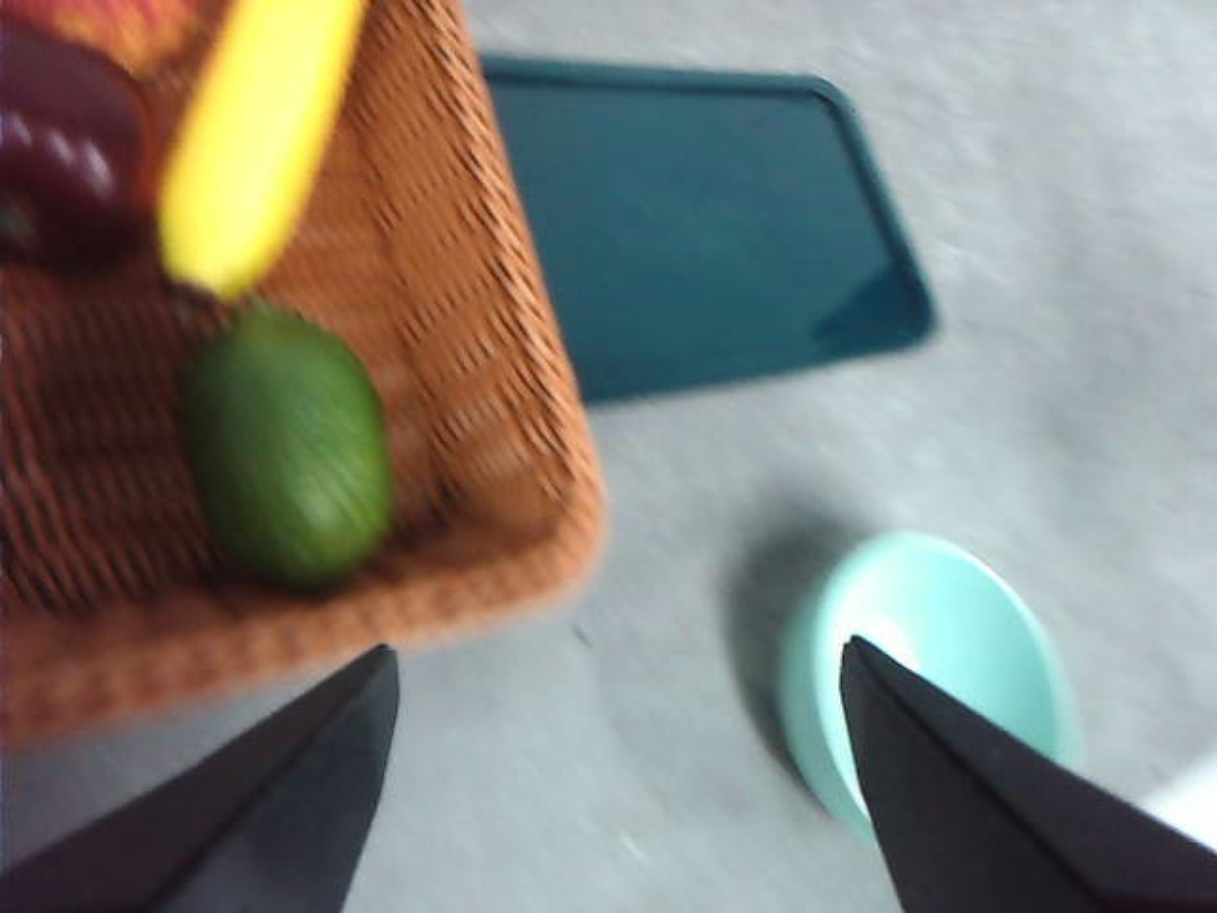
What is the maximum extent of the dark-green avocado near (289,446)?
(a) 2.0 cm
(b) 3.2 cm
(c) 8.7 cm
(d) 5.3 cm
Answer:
(c) 8.7 cm
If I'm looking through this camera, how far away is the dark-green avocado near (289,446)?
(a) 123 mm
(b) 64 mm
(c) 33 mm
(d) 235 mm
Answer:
(d) 235 mm
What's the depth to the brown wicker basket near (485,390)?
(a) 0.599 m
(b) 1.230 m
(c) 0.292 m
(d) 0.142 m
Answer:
(c) 0.292 m
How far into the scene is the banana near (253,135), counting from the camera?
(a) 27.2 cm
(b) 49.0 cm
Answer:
(a) 27.2 cm
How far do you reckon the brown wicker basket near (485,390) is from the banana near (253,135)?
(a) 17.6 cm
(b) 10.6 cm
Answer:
(b) 10.6 cm
